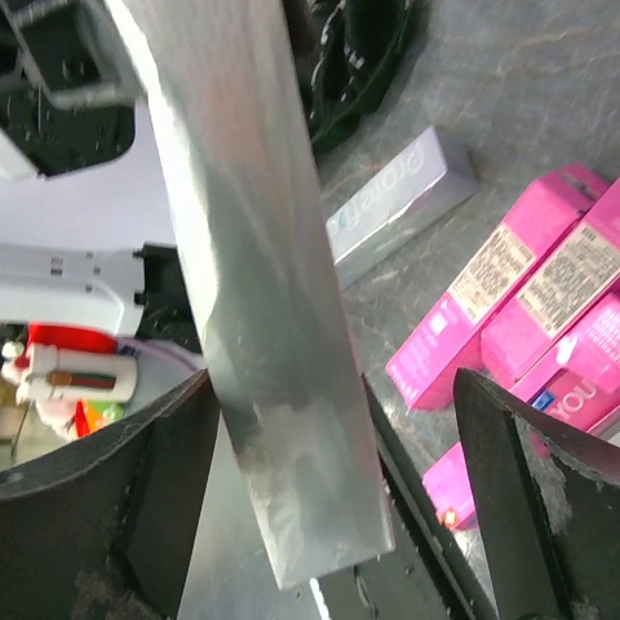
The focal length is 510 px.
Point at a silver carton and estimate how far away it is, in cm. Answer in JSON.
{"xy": [430, 177], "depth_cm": 34.7}
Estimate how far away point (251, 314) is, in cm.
11.5
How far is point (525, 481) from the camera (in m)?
0.09
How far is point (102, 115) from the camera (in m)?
0.26
